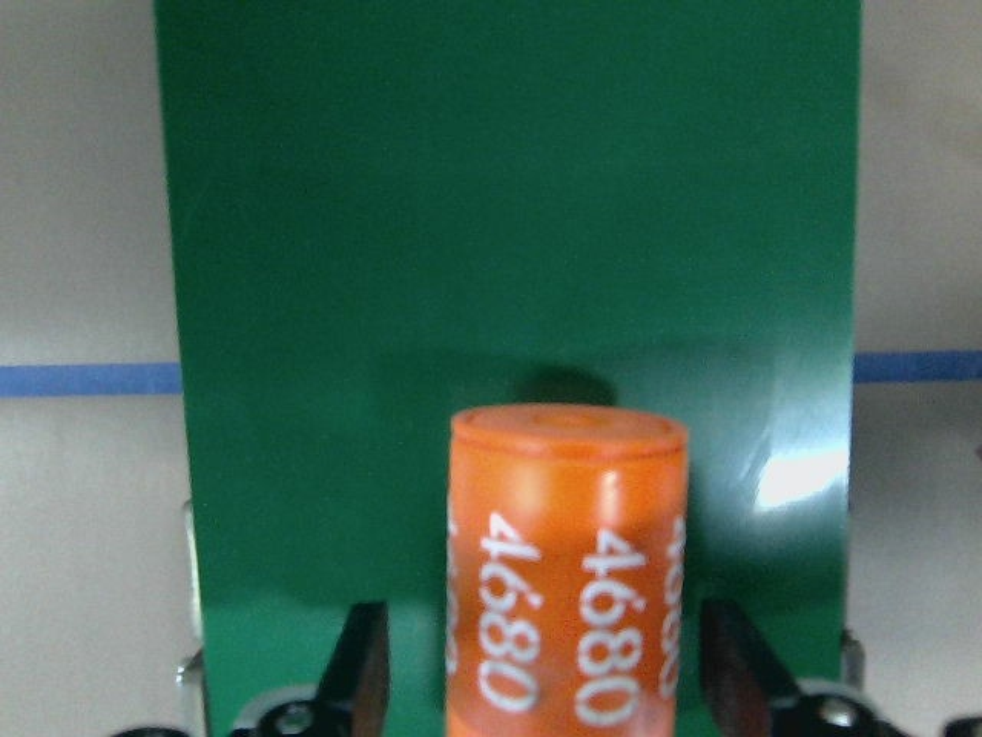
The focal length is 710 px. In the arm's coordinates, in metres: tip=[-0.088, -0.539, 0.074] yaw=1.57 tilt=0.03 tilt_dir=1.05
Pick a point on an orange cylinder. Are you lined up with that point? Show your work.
Orange cylinder: pixel (568, 570)
Going straight down, the gripper lands at: (549, 626)
Error right in the picture ≈ 0.000 m
Error up in the picture ≈ 0.026 m
Picture right, in the arm's axes = (cos(yaw), sin(yaw)) = (cos(1.57), sin(1.57)) = (0.001, 1.000)
Picture up, in the arm's axes = (-sin(yaw), cos(yaw)) = (-1.000, 0.001)
Move = error right × picture right + error up × picture up = 0.000 × (0.001, 1.000) + 0.026 × (-1.000, 0.001) = (-0.026, 0.000) m
New position = tip + move = (-0.088, -0.539) + (-0.026, 0.000) = (-0.114, -0.539) m
Distance to move = √((-0.026)² + 0.000²) = 0.026 m
Lined up (within 0.02 m)? 0.026 ≥ 0.02, so no
